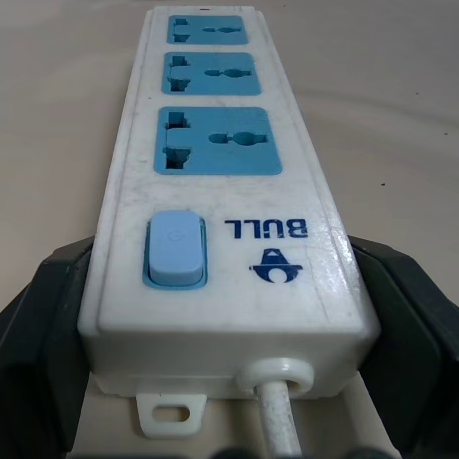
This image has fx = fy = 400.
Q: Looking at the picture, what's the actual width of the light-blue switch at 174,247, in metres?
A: I'd say 0.011 m.
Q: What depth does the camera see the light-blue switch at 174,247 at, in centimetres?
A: The camera is 7.8 cm from the light-blue switch at 174,247.
